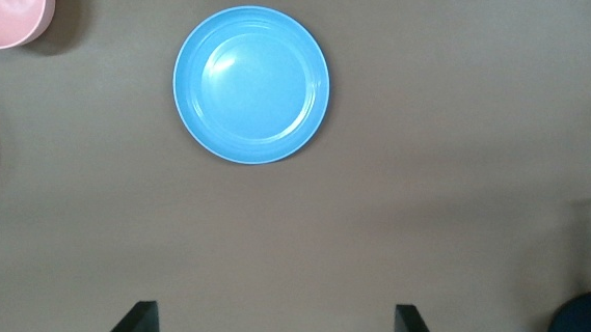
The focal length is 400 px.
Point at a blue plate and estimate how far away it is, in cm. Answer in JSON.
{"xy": [249, 77], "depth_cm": 53.1}
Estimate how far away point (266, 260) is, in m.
0.585
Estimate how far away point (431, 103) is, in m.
0.543
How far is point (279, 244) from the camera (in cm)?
58.0
